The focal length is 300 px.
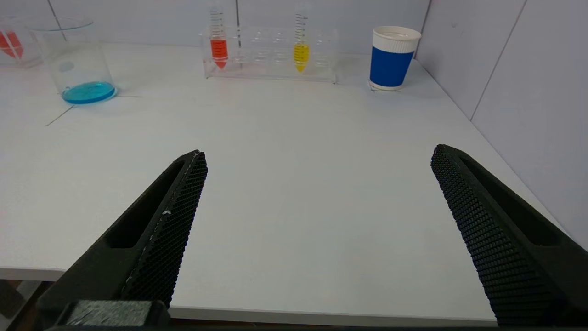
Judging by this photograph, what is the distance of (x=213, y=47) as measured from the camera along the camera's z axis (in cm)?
51.4

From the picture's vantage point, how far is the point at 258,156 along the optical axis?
356mm

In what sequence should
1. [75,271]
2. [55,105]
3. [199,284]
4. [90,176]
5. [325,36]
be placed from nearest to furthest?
1. [75,271]
2. [199,284]
3. [90,176]
4. [55,105]
5. [325,36]

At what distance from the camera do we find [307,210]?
29.1cm

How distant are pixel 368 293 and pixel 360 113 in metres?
0.29

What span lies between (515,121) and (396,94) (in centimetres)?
19.3

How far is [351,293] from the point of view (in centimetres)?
22.3

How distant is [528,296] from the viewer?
72mm

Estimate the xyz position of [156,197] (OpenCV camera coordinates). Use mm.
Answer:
(-45, 9, 96)

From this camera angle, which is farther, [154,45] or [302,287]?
[154,45]

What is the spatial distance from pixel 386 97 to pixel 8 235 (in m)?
0.50

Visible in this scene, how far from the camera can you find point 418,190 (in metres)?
0.32

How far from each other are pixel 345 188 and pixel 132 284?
26.5cm

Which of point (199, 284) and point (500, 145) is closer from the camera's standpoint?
point (199, 284)

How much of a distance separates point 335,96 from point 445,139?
7.25 inches

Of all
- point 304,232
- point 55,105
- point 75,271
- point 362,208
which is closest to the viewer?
point 75,271

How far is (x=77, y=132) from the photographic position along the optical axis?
381mm

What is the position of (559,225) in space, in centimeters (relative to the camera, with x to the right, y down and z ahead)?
(25.6, 5.5, 28.8)

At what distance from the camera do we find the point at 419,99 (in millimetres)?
499

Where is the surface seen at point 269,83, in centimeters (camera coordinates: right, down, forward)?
(-4.6, -15.0, 52.5)

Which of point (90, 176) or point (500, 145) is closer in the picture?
point (90, 176)

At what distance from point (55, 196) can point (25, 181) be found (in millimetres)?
49

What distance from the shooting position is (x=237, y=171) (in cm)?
33.2
